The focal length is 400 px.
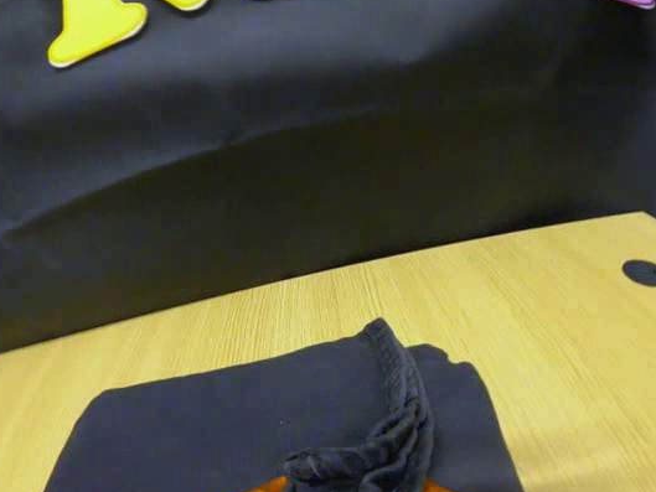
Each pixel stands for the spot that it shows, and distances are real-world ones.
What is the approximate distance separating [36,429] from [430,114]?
0.509 meters

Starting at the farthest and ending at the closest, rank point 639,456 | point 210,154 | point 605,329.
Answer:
point 210,154, point 605,329, point 639,456

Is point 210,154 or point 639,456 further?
point 210,154

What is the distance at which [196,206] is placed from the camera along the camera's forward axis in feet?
1.174

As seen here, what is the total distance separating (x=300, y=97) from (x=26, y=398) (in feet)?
1.503

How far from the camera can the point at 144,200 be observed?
346mm

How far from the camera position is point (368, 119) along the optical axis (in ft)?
1.097

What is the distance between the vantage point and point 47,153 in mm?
304

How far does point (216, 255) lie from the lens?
38.8 cm

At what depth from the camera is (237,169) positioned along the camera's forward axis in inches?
13.61

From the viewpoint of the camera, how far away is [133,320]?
0.417 meters

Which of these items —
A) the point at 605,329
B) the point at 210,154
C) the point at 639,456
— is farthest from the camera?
the point at 210,154

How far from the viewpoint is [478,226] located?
0.400 meters

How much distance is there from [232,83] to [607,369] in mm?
381

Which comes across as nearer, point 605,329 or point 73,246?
point 605,329

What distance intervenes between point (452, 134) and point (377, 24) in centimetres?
13.5

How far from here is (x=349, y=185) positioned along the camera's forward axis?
36.5cm

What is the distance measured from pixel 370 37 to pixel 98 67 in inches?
9.23

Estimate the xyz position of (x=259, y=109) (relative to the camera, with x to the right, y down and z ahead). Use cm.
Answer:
(-5.9, -13.5, 32.1)

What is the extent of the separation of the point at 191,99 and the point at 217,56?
0.157 ft

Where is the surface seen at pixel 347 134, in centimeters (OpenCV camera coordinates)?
(1.6, -11.3, 34.0)

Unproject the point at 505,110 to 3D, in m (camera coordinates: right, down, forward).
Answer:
(0.162, -0.155, 0.334)
